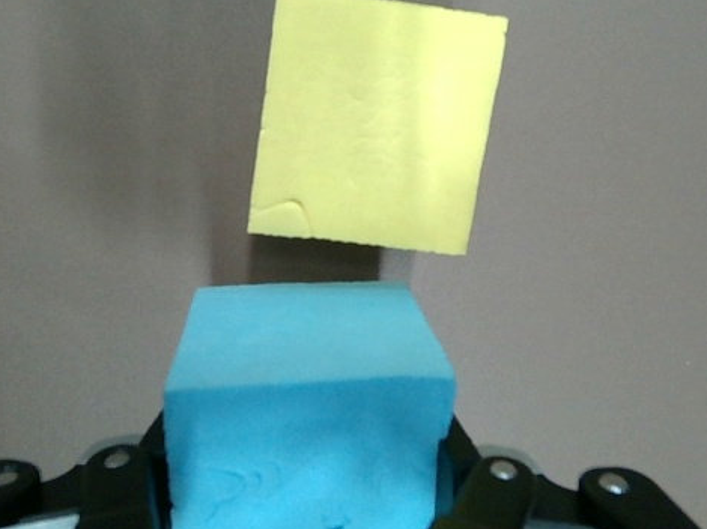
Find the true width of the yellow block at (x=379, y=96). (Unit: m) 0.058 m
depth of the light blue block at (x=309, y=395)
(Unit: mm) 116 mm
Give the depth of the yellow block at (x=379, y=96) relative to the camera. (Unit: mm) 150 mm
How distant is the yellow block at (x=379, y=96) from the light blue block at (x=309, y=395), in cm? 7.6 cm
